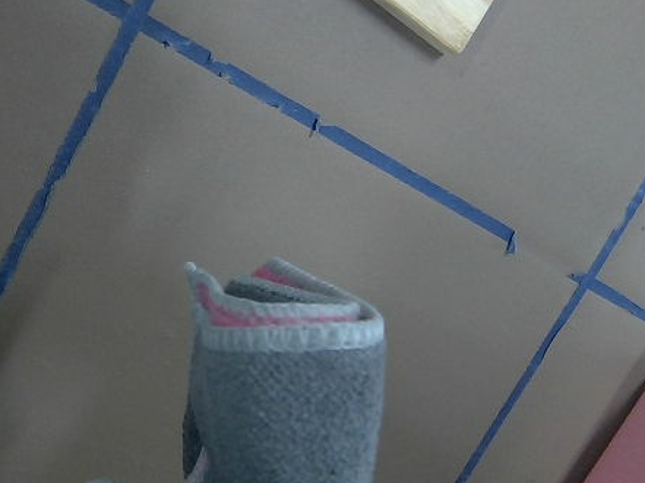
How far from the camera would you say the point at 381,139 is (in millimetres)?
446

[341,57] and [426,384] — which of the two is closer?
[341,57]

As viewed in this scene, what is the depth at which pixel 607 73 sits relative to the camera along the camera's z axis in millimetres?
497

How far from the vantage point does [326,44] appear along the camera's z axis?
0.41 metres

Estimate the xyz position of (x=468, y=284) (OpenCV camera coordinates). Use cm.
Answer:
(10.7, 3.2, 51.0)

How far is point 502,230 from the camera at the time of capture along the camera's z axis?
506mm

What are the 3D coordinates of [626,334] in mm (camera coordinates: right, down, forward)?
(251, 77, 587)

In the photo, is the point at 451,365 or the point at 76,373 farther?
the point at 451,365

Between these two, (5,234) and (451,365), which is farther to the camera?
(451,365)

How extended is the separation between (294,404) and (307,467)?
1.5 cm

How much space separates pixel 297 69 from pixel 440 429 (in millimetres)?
304

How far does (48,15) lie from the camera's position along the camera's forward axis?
35.0 cm

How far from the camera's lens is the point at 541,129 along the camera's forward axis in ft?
1.61

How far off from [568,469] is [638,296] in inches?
6.41

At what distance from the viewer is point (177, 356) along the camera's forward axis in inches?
17.30

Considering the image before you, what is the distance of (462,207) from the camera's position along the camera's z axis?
48.6 cm

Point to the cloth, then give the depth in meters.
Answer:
[288, 432], 0.162 meters

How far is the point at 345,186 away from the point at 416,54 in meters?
0.09
